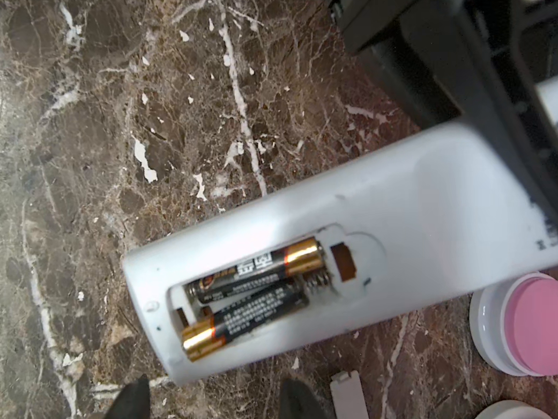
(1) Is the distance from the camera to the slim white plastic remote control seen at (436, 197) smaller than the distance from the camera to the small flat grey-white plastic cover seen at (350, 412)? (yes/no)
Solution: Yes
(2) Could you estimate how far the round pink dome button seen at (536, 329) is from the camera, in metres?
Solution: Approx. 0.329 metres
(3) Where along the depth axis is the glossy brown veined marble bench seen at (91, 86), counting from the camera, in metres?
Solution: Approx. 0.231 metres
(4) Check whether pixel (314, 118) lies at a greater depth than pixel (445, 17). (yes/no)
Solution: Yes
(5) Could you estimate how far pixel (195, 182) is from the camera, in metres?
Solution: Approx. 0.258 metres
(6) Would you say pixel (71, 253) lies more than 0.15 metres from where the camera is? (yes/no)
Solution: Yes
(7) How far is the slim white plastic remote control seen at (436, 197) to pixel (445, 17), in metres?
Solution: Approx. 0.047 metres
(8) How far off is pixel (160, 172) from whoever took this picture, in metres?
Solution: Approx. 0.248 metres
